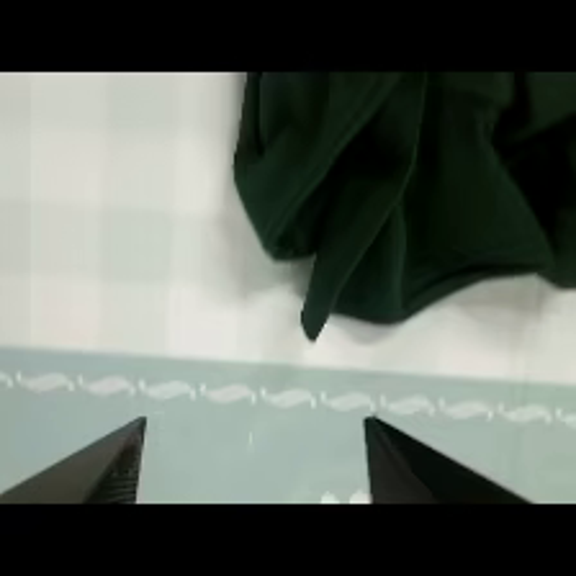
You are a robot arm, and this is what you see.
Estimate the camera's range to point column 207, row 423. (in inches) Roughly 14.1 in.
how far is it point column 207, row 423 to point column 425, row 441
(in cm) ~13.5 cm
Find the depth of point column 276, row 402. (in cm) 35.8 cm from the camera.
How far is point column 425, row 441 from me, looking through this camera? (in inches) Roughly 14.4 in from the viewpoint.
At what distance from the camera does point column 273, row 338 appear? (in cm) Close to 35.1 cm.
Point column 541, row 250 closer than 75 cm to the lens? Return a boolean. True
